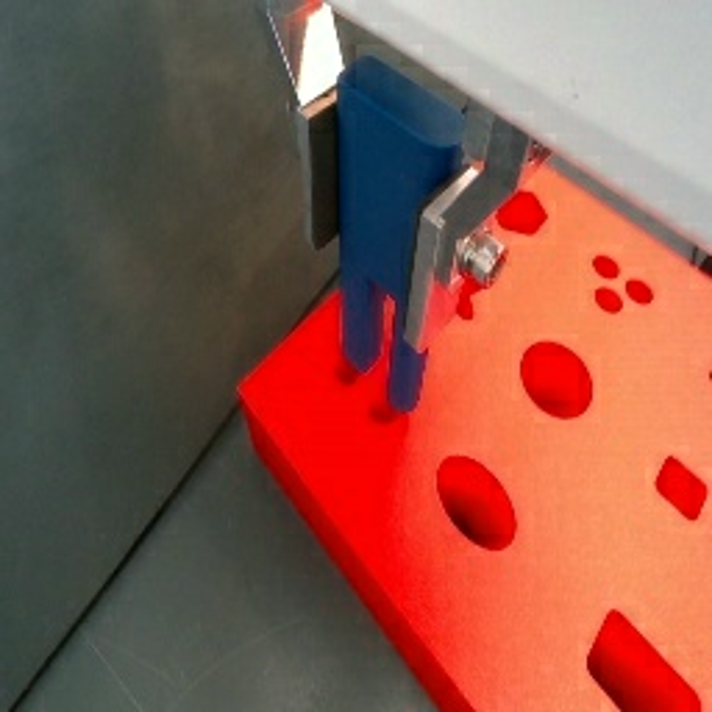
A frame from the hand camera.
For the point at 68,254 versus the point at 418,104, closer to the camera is the point at 418,104.
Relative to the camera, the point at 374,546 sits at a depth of 18.0cm.
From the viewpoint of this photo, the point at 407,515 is 18.6cm away.
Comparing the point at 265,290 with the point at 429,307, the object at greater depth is the point at 265,290.
